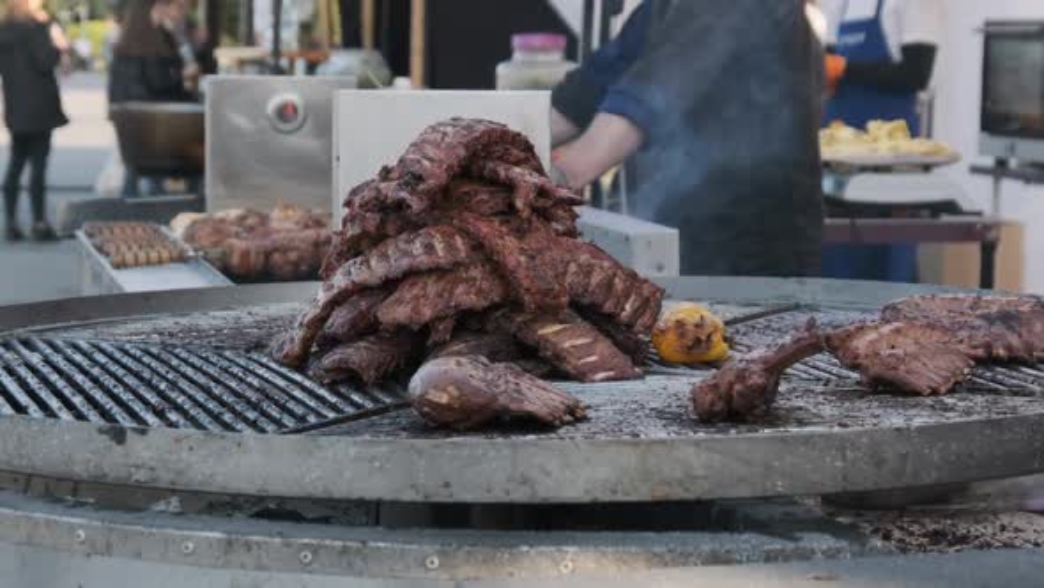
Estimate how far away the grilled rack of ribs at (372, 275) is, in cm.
310.7
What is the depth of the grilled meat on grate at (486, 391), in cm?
260.5
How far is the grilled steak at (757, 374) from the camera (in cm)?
268.2
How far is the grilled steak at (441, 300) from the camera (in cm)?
306.1
